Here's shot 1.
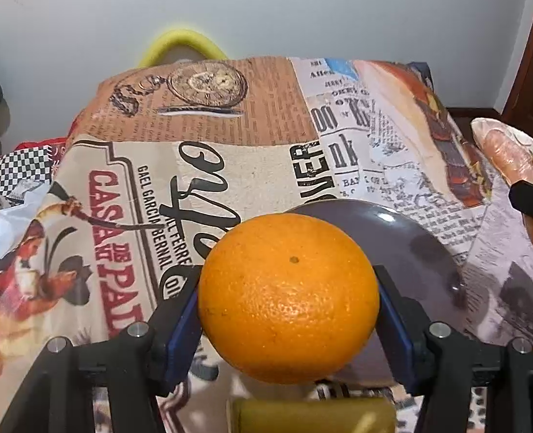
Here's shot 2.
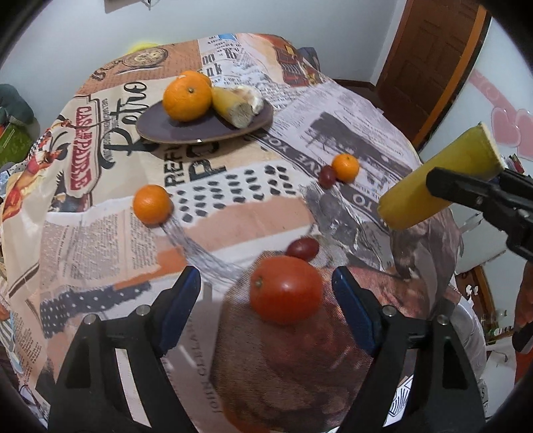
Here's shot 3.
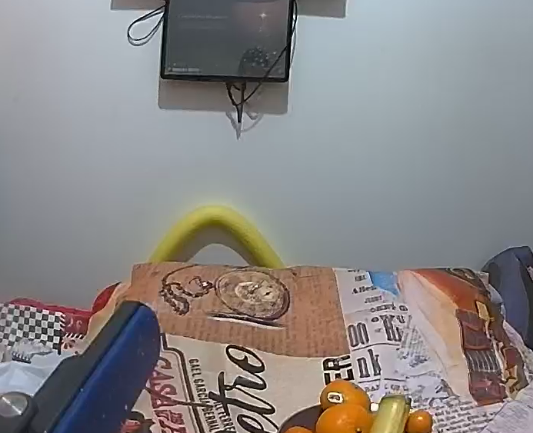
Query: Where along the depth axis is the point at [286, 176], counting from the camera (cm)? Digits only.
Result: 154.9
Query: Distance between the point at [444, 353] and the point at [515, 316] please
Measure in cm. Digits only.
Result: 102.8
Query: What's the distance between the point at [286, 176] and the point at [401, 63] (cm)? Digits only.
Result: 54.0
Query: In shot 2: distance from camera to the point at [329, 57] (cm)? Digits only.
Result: 130.4
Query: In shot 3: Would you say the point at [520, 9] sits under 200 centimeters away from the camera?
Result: yep
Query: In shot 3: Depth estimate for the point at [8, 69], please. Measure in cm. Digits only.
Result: 137.2
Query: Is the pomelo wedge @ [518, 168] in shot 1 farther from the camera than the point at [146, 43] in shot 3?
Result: nope
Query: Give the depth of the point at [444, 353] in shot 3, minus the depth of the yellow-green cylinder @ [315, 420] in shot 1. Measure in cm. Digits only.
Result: 50.2
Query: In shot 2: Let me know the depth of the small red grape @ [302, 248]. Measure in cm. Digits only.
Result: 15.7
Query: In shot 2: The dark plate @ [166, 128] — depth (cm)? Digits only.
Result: 23.5
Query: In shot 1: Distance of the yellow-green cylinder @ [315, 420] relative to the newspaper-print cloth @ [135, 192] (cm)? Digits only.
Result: 28.8
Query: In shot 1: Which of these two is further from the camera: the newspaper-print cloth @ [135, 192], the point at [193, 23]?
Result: point at [193, 23]
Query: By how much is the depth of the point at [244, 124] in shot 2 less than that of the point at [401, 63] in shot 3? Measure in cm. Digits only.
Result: 123.5
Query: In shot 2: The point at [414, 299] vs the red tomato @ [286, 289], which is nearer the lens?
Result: red tomato @ [286, 289]
